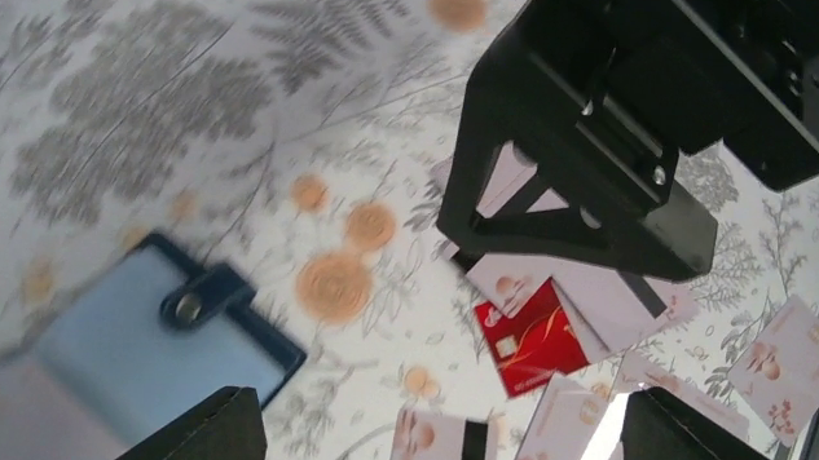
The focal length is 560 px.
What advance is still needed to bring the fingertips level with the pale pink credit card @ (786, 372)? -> 20 centimeters.
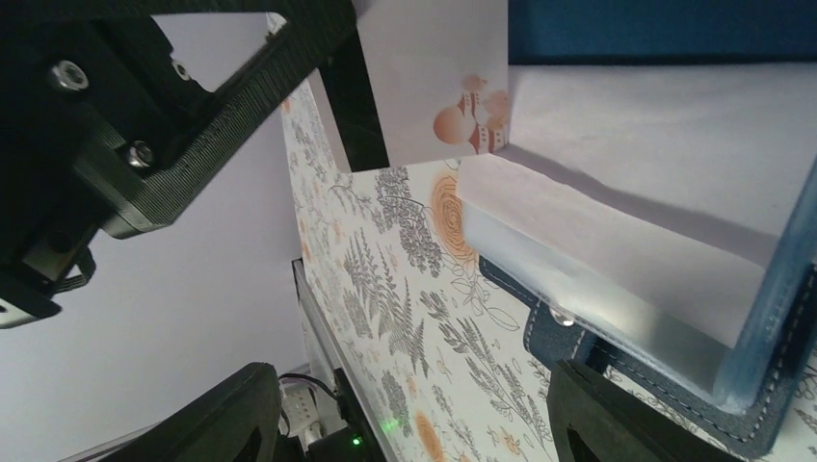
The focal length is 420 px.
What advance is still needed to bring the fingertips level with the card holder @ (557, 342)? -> 2 centimeters.
